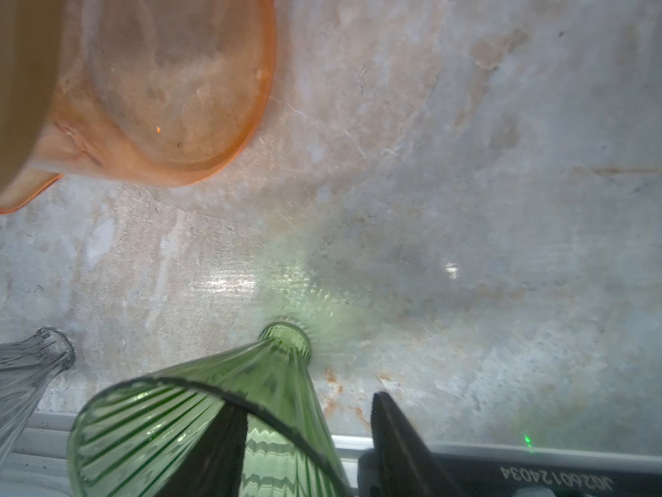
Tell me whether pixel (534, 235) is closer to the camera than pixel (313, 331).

Yes

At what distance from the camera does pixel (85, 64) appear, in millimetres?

About 122 millimetres

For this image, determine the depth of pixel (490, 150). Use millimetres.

About 115 millimetres

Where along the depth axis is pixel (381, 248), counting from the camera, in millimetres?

About 131 millimetres

